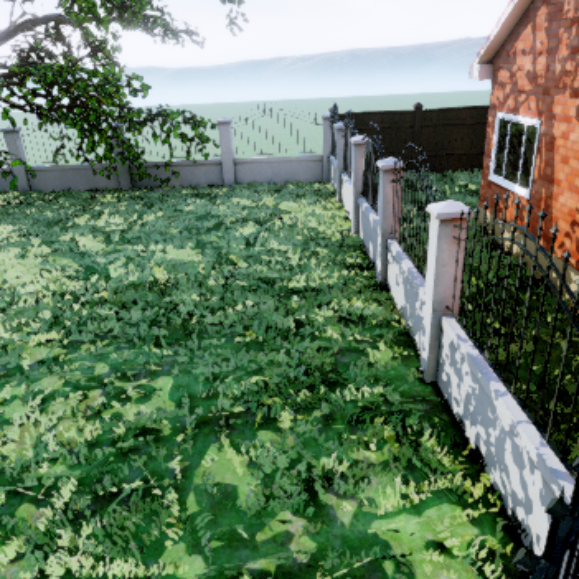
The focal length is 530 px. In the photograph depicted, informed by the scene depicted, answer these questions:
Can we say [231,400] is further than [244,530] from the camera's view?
Yes

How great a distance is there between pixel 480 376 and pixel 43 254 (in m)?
11.4

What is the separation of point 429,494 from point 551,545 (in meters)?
3.94

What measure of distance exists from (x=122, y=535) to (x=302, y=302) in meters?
5.47

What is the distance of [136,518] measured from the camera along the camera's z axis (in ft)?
16.5

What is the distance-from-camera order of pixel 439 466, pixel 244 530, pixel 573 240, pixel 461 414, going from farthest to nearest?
pixel 573 240, pixel 461 414, pixel 439 466, pixel 244 530

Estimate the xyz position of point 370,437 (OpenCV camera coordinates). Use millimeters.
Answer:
(931, 1719, 5917)

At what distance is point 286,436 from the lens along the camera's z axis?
6131mm

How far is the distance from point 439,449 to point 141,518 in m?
3.21

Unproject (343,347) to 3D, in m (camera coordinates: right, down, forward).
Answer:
(0.85, 0.92, 8.06)

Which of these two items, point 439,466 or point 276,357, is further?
point 276,357

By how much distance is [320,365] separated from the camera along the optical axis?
24.5 feet

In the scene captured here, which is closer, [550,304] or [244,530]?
[244,530]

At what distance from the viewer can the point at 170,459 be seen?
5.90 metres

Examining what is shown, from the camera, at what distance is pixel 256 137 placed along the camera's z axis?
35885mm

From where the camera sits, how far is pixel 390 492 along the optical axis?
517cm

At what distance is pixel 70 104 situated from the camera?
16145mm

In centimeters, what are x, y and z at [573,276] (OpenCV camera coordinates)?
(468, -19, 864)

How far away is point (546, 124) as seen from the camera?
30.7ft

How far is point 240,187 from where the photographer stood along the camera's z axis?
19122mm

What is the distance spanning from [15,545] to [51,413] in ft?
7.23

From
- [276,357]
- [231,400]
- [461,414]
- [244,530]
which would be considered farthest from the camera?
[276,357]

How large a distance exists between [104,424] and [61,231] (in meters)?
9.75
